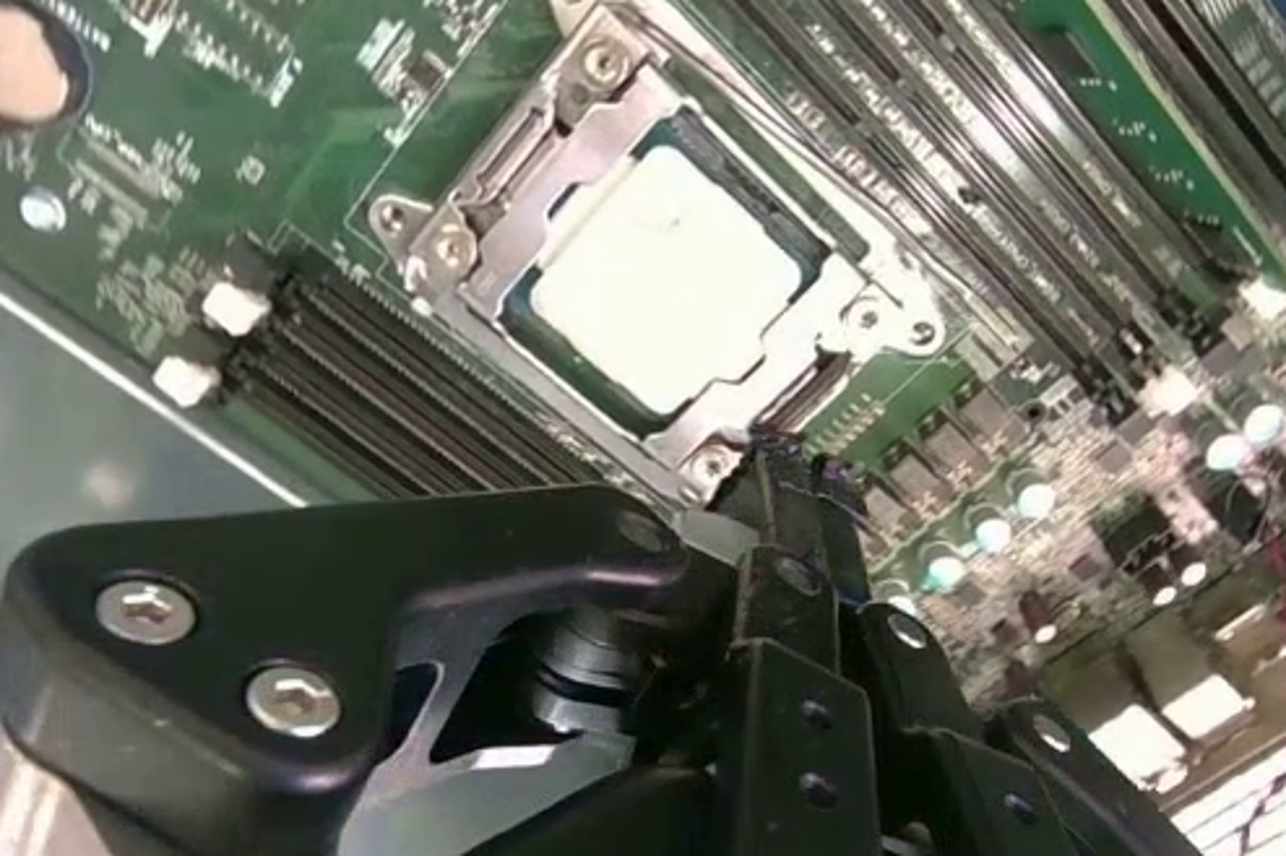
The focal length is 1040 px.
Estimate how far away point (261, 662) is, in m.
0.071
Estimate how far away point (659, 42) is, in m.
0.183
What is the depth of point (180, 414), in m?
0.220
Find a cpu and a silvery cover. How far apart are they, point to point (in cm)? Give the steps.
Cpu: pixel (672, 284), depth ≈ 20.2 cm
Silvery cover: pixel (482, 222), depth ≈ 19.9 cm
Difference across the image ≈ 3.8 cm
Depth difference = 20.2 − 19.9 = 0.3 cm
Distance = √(difference across the image² + depth difference²) = √(3.8² + 0.3²) = 3.8 cm
